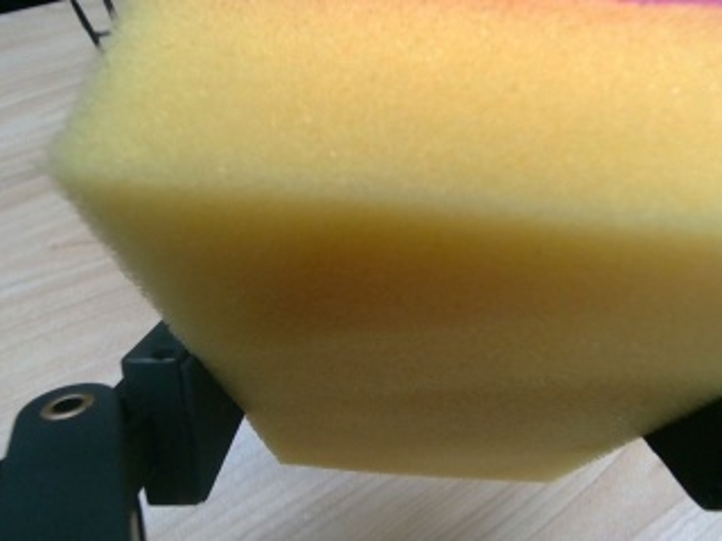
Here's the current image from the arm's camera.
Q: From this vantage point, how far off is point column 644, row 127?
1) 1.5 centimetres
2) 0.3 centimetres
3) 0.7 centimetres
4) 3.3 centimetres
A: 4
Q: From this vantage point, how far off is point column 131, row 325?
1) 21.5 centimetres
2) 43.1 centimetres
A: 1
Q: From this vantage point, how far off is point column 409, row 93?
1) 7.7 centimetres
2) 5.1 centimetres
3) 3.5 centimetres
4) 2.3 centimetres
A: 3
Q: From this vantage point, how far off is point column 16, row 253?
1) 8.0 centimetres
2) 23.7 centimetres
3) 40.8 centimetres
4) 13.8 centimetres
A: 2
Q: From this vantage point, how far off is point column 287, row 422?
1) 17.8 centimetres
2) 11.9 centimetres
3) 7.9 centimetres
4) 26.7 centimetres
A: 3
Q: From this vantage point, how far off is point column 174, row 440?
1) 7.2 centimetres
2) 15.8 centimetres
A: 1
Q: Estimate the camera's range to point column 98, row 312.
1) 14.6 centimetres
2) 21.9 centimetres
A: 2
